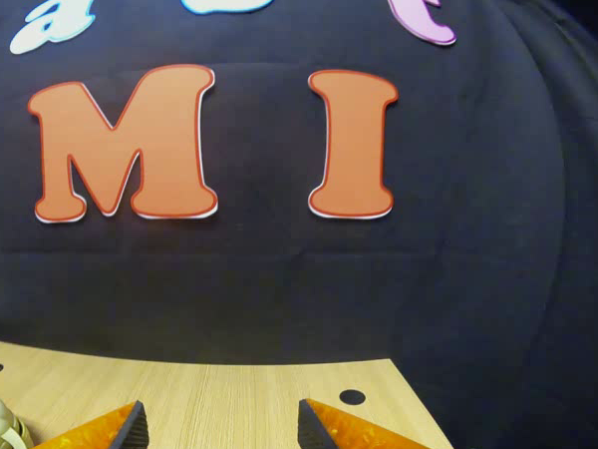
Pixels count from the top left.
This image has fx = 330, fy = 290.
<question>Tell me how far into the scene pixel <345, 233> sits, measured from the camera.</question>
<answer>I'd say 22.4 in.</answer>
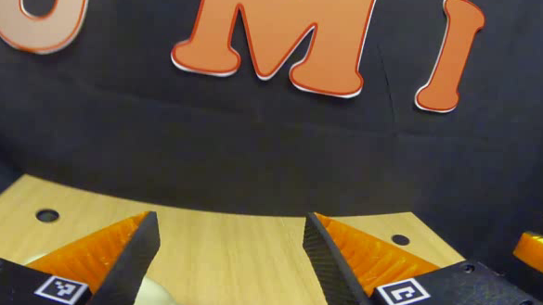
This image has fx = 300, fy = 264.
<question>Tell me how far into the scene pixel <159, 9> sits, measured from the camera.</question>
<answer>I'd say 17.8 in.</answer>
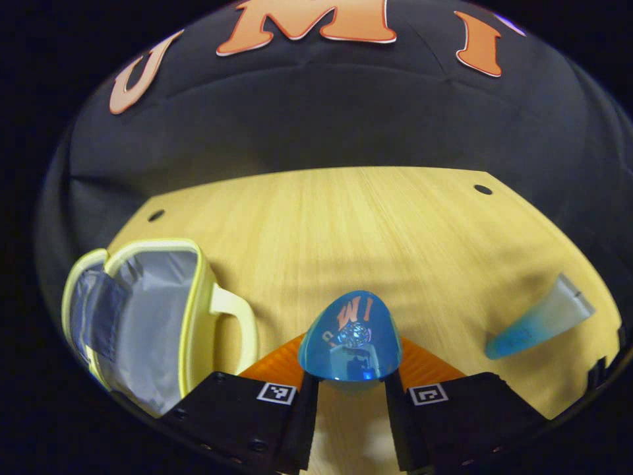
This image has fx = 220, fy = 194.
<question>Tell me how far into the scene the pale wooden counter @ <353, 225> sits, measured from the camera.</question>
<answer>I'd say 13.0 in.</answer>
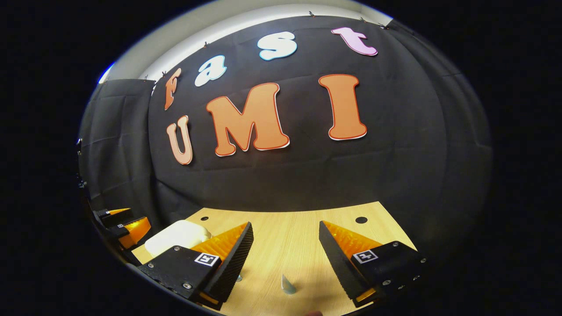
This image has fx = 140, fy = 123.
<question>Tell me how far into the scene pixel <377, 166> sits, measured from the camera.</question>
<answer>I'd say 19.8 in.</answer>
